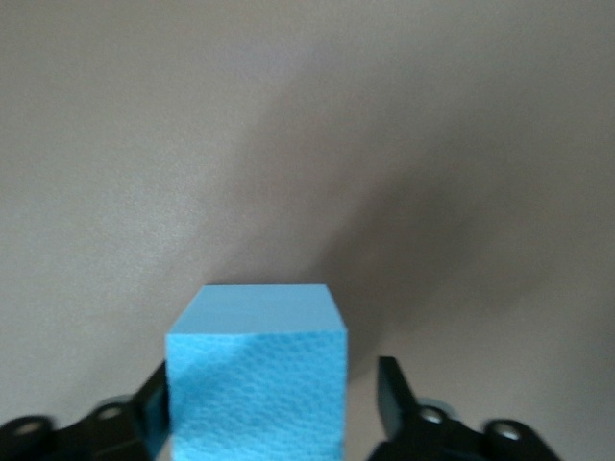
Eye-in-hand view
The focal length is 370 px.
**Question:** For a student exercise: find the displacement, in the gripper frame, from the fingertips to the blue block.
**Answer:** left by 0.7 centimetres; up by 2.6 centimetres; back by 4.0 centimetres

